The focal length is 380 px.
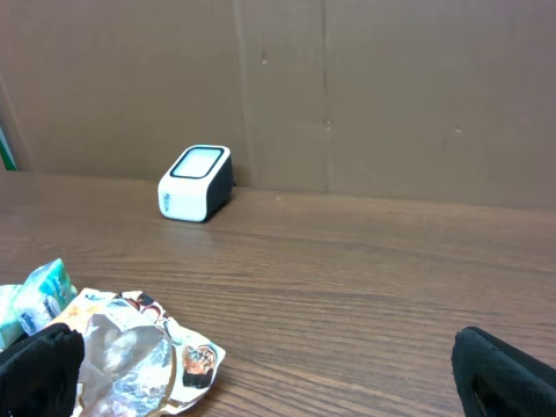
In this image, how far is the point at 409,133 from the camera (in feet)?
1.862

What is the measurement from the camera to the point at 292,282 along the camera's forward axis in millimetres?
430

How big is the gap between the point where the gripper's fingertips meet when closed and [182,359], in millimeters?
239

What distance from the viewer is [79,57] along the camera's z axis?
73.6 centimetres

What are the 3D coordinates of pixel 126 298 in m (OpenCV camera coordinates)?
(-0.143, 0.085, 0.352)

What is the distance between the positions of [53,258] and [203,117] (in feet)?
1.113

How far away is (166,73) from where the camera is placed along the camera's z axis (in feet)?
2.221

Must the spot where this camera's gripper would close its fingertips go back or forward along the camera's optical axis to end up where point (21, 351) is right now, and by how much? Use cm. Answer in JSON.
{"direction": "back", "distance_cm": 2.2}

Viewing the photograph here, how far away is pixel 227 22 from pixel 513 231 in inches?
20.51

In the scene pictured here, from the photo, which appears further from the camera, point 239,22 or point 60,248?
point 239,22

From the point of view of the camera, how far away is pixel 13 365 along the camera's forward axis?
0.071 m

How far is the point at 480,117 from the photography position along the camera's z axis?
525 mm

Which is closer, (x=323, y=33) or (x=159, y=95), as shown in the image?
(x=323, y=33)

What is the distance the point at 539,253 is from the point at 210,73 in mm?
552

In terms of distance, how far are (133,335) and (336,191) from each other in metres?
0.428

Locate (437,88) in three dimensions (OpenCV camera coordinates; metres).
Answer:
(0.225, -0.169, 0.530)

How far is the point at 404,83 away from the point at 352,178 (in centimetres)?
16.8

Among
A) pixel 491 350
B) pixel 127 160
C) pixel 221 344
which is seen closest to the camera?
pixel 491 350

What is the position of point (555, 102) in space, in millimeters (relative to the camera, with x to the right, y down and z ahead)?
(361, -138, 487)

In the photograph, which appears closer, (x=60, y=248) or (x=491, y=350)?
(x=491, y=350)

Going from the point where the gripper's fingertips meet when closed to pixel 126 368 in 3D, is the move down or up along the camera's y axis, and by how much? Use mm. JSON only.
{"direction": "down", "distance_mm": 91}

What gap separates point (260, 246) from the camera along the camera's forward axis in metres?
0.505

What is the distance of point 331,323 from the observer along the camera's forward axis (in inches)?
14.34

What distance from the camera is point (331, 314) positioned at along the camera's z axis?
1.234 ft

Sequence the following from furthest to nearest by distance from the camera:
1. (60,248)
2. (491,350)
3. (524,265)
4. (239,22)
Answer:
(239,22) > (60,248) > (524,265) > (491,350)

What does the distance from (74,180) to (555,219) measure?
0.882m

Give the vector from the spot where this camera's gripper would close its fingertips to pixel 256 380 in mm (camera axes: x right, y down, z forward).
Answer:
(-17, 108, 216)
